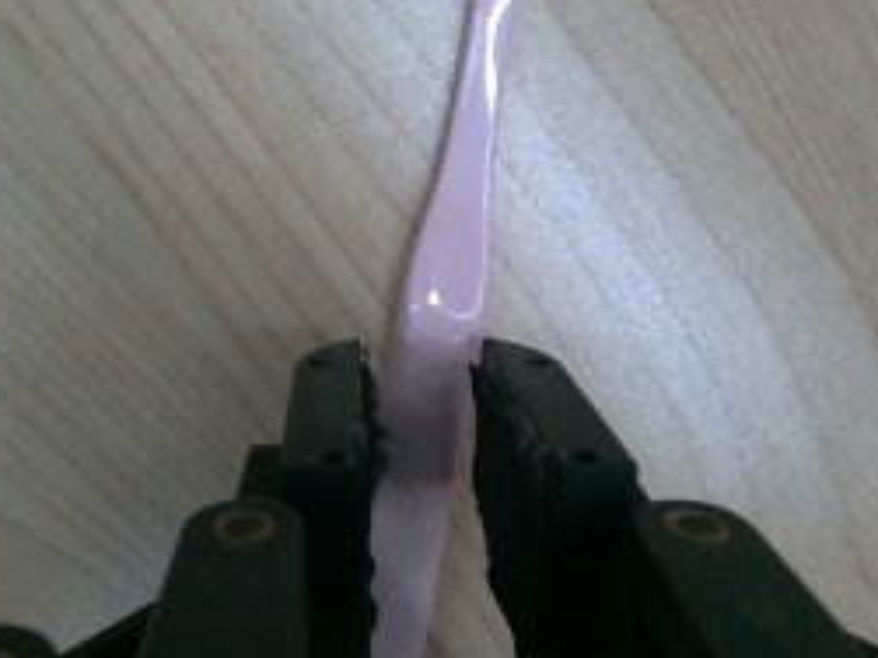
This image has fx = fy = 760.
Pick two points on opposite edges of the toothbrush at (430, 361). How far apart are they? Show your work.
True span ≈ 1.0 cm
Endpoints: (389, 354), (468, 368)
Span in pixels = sqrt((468 - 389)^2 + (368 - 354)^2) = 80 px
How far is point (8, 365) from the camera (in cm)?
11.8
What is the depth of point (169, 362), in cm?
11.8
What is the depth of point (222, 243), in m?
0.115
